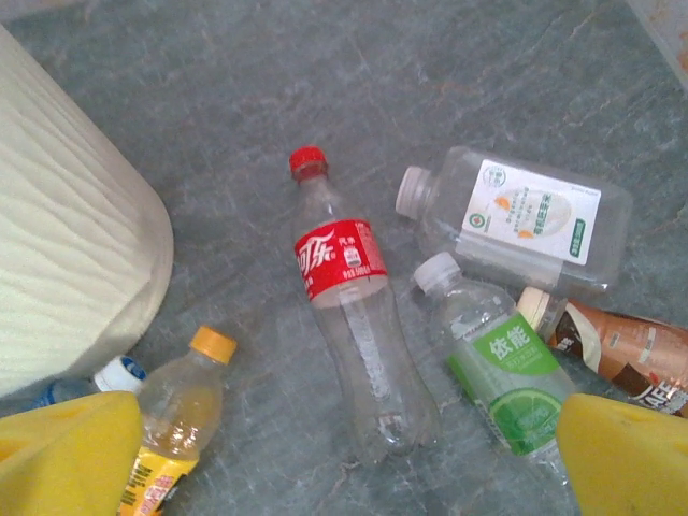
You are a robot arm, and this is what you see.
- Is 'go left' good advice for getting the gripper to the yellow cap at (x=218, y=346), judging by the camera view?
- yes
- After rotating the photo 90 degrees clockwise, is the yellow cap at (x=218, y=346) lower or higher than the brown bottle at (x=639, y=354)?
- higher
